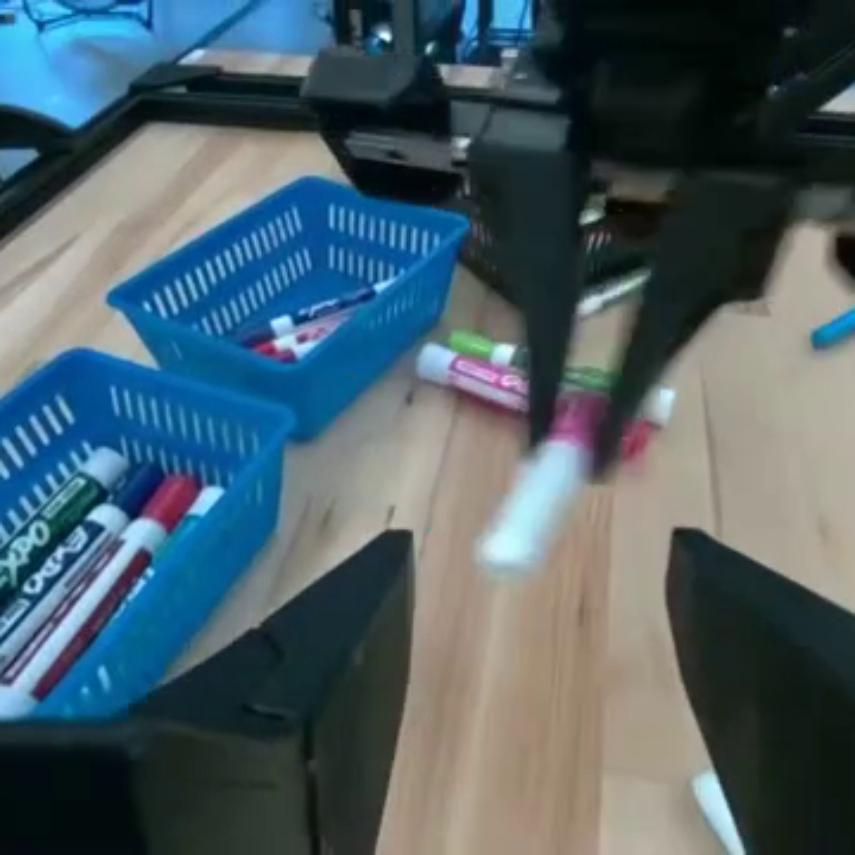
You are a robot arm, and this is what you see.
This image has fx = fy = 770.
<question>From the camera's view, to catch the pink marker seen at (452, 369) before it topples sideways into the light blue marker seen at (841, 328), put the support on its right or left side?
(1) right (2) left</question>
<answer>1</answer>
<question>To put a marker next to the pink marker seen at (452, 369) on the side farthest from the light blue marker seen at (841, 328), should it go on the right or left of the pink marker seen at (452, 369) in the photo?
(1) left (2) right</question>
<answer>1</answer>
